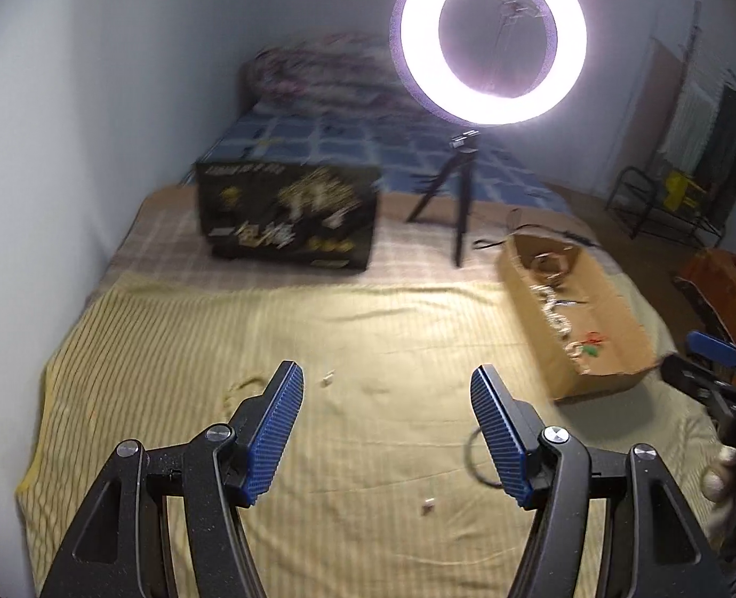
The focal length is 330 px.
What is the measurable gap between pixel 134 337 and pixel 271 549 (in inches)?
10.63

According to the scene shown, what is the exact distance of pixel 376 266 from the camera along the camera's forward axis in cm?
46.4

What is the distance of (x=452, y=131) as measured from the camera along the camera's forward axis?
111.9 centimetres

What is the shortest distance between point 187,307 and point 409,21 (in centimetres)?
42.0

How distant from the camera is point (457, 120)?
38.7cm

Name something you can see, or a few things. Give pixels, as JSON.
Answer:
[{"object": "bangle", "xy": [476, 461]}, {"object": "tray", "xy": [605, 370]}]

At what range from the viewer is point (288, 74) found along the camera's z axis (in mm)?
891

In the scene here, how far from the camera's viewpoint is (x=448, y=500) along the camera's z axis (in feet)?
0.821

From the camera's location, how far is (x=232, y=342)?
0.336 m

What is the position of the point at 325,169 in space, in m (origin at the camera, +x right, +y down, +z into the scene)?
(-0.050, -0.148, 0.356)

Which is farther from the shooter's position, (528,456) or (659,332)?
(659,332)

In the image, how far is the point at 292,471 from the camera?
255 millimetres

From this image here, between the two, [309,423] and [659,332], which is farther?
[659,332]

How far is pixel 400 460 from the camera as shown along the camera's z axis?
10.82 inches

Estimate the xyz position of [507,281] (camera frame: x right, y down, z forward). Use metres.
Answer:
(0.203, -0.025, 0.449)

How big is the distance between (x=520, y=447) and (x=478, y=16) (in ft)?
1.472

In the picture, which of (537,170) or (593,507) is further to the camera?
(537,170)

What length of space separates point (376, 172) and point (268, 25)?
1.296 m
